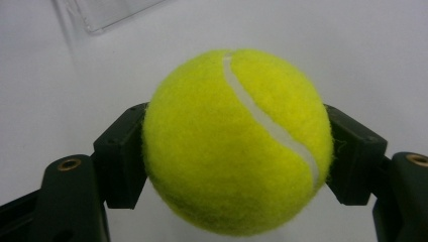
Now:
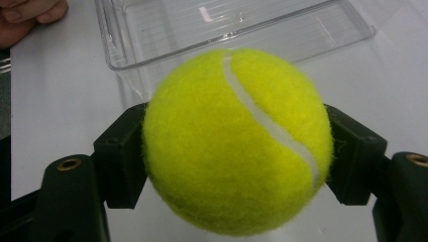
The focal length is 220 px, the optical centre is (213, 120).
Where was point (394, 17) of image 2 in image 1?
out of view
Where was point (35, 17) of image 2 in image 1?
out of view
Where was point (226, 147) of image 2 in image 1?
moved
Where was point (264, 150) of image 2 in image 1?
moved
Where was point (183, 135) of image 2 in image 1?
moved
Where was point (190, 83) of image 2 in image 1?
moved
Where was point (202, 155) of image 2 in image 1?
moved
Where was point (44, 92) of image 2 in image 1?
out of view
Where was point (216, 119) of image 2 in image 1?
moved
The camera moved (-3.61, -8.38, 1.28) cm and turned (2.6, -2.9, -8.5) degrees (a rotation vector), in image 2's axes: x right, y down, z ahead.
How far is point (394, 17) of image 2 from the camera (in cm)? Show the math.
Match in image 1: out of view, so can't triangulate
Depth by eye ≈ 24.0 cm
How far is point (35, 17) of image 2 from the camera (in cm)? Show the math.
Match in image 1: out of view, so can't triangulate
Depth by eye ≈ 25.1 cm
